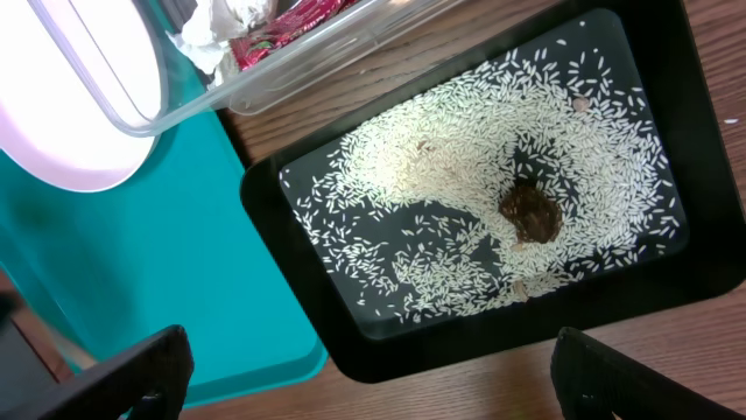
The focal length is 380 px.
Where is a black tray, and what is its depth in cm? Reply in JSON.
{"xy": [695, 274], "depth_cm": 24.2}
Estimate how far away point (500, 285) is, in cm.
28.4
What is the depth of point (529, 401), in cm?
31.0
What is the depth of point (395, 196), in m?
0.279
